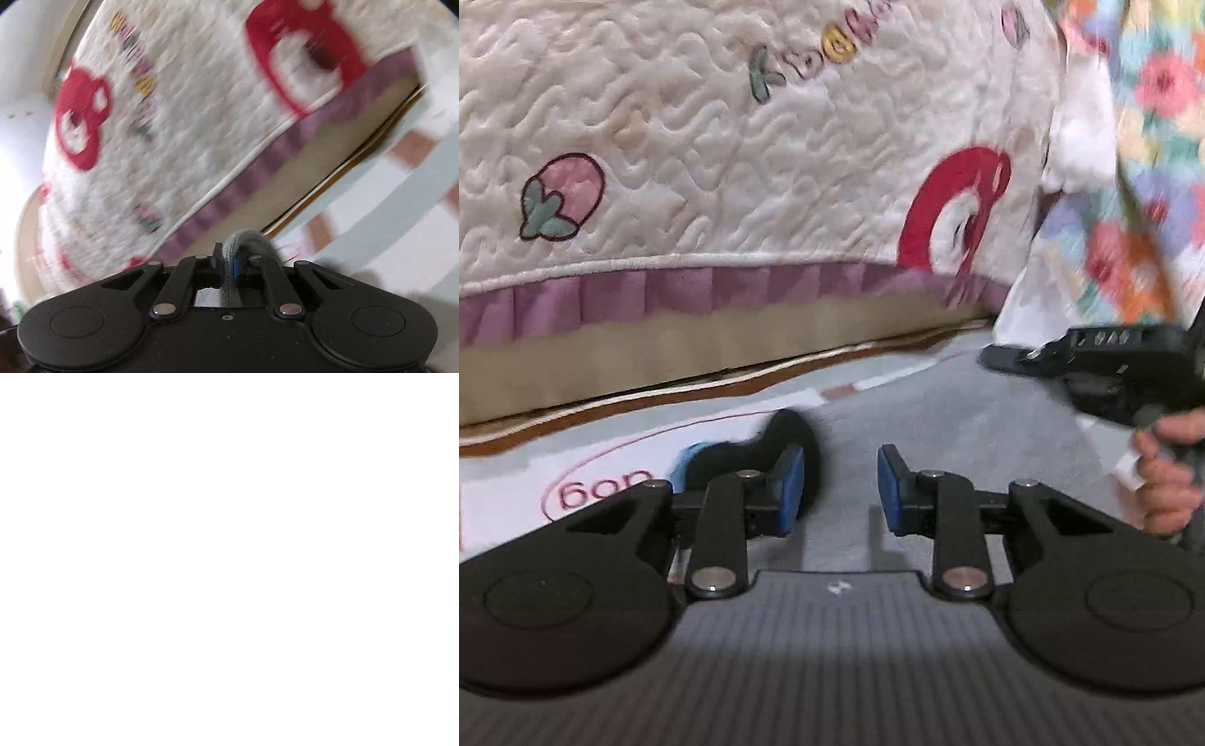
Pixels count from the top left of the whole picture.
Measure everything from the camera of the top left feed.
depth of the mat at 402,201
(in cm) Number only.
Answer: 19.7
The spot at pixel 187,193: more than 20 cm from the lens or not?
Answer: Yes.
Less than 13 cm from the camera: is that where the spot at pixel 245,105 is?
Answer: No.
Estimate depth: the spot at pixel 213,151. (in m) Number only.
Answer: 0.345
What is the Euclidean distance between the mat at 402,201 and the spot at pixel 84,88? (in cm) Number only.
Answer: 56.0
